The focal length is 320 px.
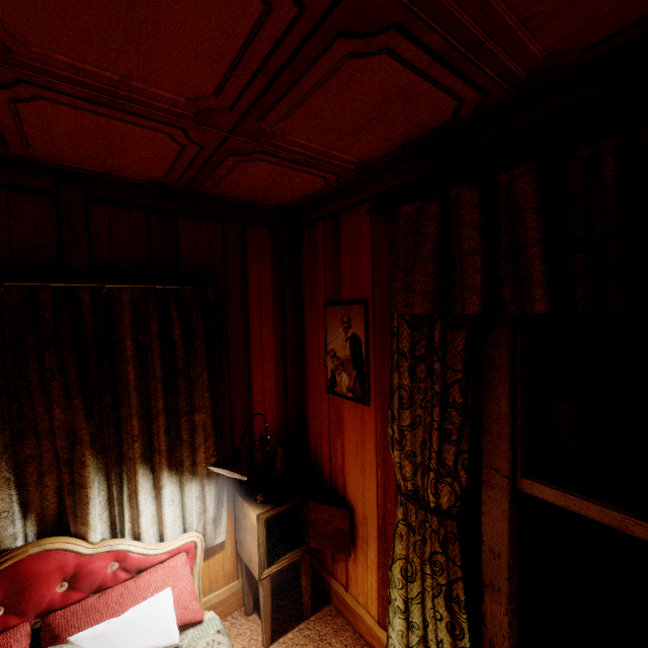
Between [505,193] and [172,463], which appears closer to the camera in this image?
[505,193]

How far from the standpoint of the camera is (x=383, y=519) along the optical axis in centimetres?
193

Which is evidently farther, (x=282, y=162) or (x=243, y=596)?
(x=243, y=596)

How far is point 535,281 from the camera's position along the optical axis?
1044 millimetres

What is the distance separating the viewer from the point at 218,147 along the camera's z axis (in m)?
1.49

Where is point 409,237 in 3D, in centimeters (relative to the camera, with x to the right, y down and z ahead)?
(38, -38, 143)

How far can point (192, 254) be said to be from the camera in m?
2.12

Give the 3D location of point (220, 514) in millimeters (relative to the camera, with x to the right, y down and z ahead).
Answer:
(-691, 1271, 2158)

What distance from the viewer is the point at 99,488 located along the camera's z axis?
1736 millimetres

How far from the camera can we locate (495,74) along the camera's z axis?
1068mm

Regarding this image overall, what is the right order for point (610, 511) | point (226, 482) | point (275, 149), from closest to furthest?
point (610, 511) < point (275, 149) < point (226, 482)

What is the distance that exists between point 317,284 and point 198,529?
177 centimetres

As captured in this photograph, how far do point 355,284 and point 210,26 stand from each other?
1.37 m

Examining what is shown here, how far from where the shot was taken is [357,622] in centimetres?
216

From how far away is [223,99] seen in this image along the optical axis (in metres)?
1.16

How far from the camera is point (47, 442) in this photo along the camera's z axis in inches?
65.5

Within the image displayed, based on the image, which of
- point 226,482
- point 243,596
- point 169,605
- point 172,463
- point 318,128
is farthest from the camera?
point 243,596

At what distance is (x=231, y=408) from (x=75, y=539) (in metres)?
1.02

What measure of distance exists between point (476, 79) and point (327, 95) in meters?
0.50

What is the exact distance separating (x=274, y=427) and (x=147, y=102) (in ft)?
6.91

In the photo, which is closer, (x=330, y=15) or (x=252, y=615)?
(x=330, y=15)

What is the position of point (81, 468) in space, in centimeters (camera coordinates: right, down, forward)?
(-124, 74, 166)

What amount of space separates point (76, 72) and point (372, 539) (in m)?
2.58
